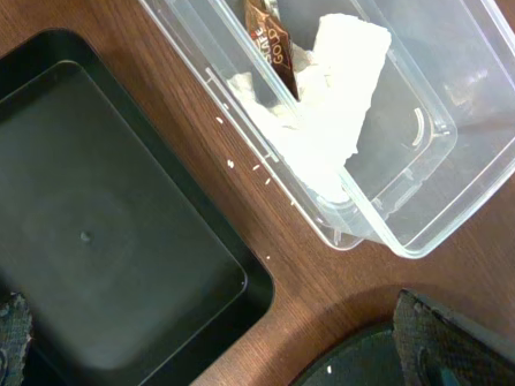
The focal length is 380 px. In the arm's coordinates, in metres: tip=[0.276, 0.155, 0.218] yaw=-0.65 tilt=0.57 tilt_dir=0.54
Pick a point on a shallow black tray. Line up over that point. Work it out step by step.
Shallow black tray: pixel (23, 191)
Where the gripper would land: (150, 237)
Error right in the picture ≈ -0.101 m
Error up in the picture ≈ 0.037 m
Picture right, in the arm's axes = (cos(yaw), sin(yaw)) = (cos(-0.65), sin(-0.65)) = (0.796, -0.605)
Picture up, in the arm's axes = (-sin(yaw), cos(yaw)) = (0.605, 0.796)
Move = error right × picture right + error up × picture up = -0.101 × (0.796, -0.605) + 0.037 × (0.605, 0.796) = (-0.058, 0.091) m
Target = tip + move = (0.276, 0.155) + (-0.058, 0.091) = (0.218, 0.246) m
Distance to move = √((-0.058)² + 0.091²) = 0.108 m
Already lined up (within 0.02 m)? 0.108 ≥ 0.02, so no
